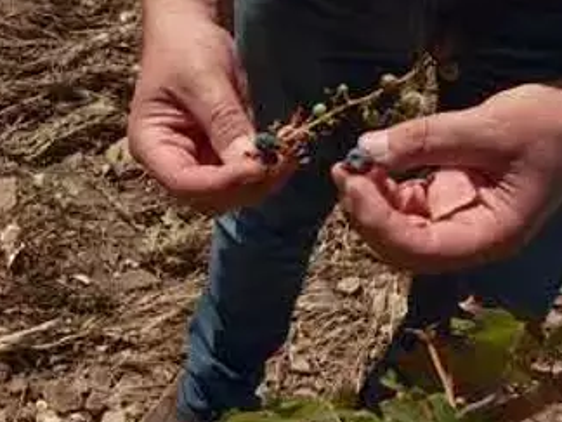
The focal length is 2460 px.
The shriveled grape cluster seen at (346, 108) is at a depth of 61 in.
